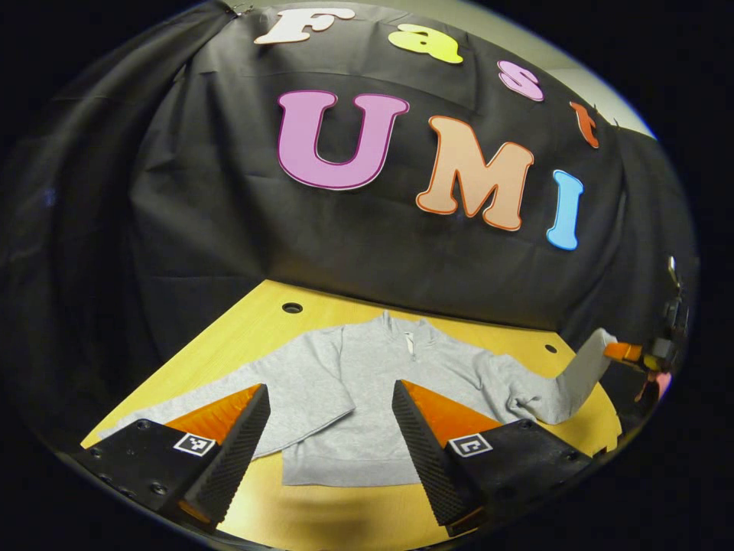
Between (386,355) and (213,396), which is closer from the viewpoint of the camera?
(213,396)

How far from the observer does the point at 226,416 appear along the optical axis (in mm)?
85

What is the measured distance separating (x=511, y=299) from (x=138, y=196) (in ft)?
3.858

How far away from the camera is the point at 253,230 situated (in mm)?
627

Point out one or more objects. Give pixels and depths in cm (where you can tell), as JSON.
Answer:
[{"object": "worktop", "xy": [334, 513]}, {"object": "grey sweatshirt", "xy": [372, 398], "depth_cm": 36.3}]

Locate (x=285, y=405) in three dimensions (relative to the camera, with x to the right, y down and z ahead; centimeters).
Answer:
(-11.3, 21.8, 29.6)

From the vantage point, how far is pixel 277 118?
490mm

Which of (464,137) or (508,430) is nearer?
(508,430)

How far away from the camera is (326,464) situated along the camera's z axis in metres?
0.216

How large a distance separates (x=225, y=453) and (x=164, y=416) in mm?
301

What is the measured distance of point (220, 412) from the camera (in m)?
0.087

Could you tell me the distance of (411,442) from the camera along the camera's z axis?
9.7 cm

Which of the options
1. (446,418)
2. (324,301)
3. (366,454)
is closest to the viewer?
(446,418)

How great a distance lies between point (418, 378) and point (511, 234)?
502 millimetres

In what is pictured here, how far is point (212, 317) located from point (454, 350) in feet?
2.353

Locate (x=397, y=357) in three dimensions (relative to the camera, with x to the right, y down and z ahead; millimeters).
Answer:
(70, 195, 492)

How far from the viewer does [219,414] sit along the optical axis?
3.34 inches

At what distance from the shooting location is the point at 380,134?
1.668ft
